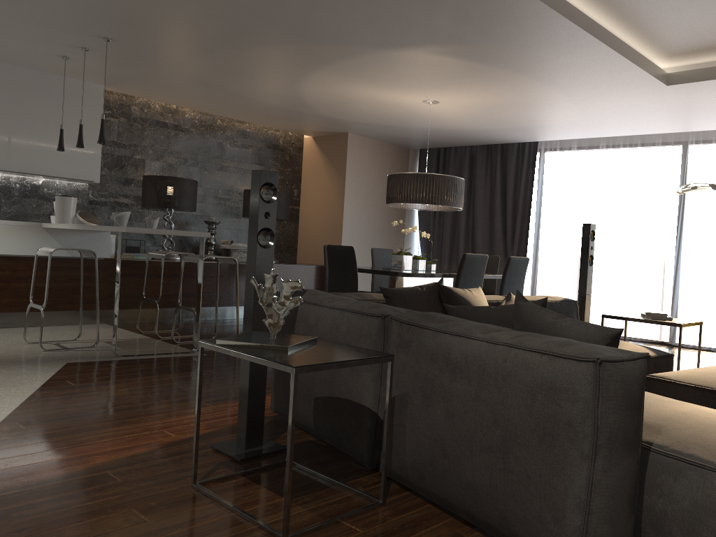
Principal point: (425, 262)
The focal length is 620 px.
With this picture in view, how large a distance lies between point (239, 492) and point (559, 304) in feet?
9.33

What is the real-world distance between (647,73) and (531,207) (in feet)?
12.4

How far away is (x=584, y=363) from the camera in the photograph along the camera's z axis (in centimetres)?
178

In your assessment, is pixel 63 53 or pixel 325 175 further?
pixel 325 175

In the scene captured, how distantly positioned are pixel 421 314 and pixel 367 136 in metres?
6.37

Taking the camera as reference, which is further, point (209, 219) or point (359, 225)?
point (359, 225)

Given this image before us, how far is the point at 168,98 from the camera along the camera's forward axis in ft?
22.8

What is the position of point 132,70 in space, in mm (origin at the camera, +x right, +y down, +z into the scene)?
(-2779, -1822, 5835)

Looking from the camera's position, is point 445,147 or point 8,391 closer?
point 8,391

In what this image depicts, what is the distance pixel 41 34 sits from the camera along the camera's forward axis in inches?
194

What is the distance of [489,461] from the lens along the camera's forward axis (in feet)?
6.52

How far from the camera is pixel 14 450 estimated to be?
2.61 m

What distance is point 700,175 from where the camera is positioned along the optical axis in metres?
7.36

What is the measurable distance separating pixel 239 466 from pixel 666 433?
170cm

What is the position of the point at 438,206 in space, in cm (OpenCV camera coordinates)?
(13, -56, 621)

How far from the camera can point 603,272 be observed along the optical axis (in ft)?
26.3

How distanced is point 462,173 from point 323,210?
6.83 ft

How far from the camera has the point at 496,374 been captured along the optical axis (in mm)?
2020

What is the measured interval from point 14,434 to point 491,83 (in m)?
4.38

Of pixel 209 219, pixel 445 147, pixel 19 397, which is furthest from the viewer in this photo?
pixel 445 147

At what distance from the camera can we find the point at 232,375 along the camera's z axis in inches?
170

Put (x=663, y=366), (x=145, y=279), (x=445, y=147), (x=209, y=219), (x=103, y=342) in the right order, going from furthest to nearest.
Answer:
1. (x=445, y=147)
2. (x=209, y=219)
3. (x=145, y=279)
4. (x=103, y=342)
5. (x=663, y=366)

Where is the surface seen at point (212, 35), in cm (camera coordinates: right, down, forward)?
(-163, -173, 469)
